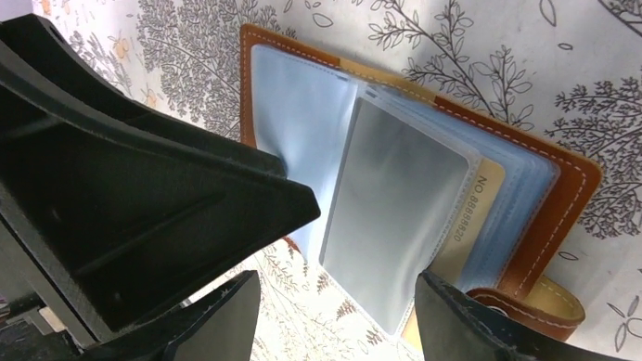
Operator: Where would you grab the orange-gold card at pixel (476, 217), its left or right side, to pull it in toward the middle of the image?
Robot: left
Operator: If a tag for the gripper must sit beside it facing away from the orange-gold card at pixel (476, 217), should it go on the gripper's left or right side?
Robot: left
